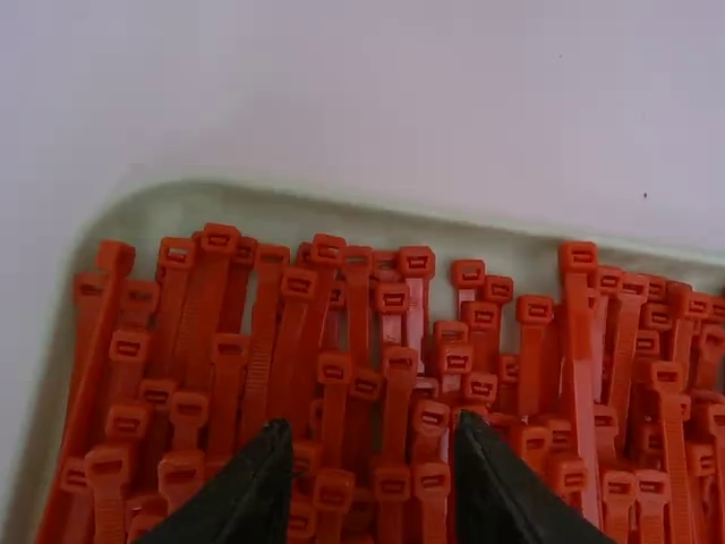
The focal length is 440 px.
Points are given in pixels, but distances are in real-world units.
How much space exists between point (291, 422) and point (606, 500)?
84 millimetres

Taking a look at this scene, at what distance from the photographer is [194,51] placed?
0.449ft

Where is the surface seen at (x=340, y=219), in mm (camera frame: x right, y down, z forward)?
(-9, -16, 128)

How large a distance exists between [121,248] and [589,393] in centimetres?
12.9

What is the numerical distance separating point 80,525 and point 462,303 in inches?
4.38

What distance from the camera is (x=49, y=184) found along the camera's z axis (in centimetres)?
12.4

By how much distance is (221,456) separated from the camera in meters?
0.109

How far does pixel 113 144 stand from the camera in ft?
0.422

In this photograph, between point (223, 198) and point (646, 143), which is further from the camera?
point (646, 143)

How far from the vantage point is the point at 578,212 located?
147 millimetres

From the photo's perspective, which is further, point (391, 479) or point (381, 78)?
point (381, 78)

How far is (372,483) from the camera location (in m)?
0.112

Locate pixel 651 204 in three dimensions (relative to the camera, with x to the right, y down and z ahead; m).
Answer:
(0.096, -0.025, 0.151)

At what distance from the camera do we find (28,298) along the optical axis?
118 mm

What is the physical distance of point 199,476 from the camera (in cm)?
9.8

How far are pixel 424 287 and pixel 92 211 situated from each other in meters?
0.097

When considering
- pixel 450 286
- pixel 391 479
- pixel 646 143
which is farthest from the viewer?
pixel 646 143
